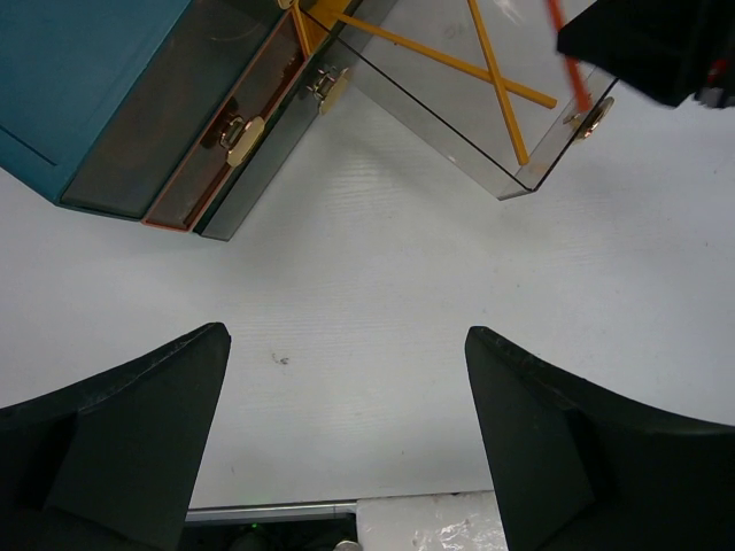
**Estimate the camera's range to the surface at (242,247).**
42.9 cm.

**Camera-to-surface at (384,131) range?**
42.5 cm.

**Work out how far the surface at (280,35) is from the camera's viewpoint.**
27.2 cm.

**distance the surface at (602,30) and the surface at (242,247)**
32.6 cm.

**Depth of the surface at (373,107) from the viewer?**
42.5 cm.

